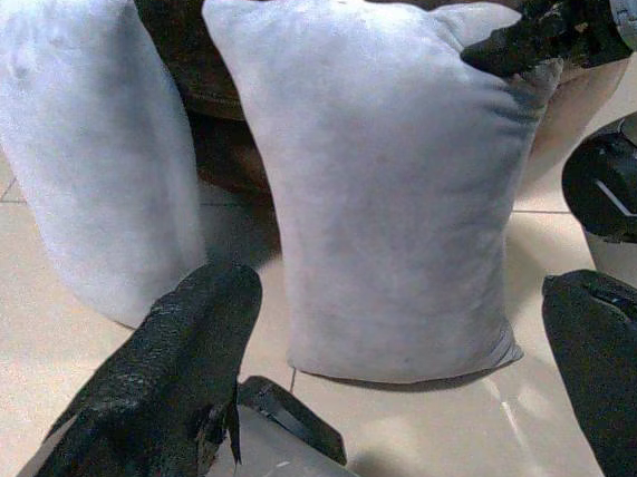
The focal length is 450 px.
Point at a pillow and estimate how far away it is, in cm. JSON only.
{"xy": [95, 134], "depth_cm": 39.2}
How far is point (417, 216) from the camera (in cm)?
36.6
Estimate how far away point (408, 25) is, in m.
0.30
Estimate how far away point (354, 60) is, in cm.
30.7
